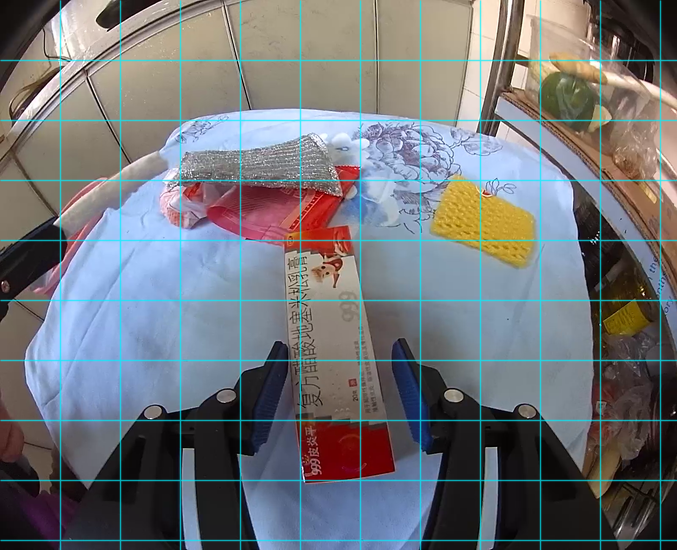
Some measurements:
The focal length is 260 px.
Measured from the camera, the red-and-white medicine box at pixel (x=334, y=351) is 0.115 meters away.
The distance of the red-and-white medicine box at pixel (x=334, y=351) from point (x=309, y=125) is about 0.243 meters.
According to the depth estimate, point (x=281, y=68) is 0.512 meters from the camera.
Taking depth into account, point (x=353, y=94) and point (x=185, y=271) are 0.752 meters apart.
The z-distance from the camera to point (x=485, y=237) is 0.164 meters.
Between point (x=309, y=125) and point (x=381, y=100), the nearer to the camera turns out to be point (x=309, y=125).
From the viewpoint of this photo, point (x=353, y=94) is 0.653 meters away.
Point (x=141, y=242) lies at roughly 0.195 meters from the camera.
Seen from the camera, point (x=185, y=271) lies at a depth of 0.174 meters.
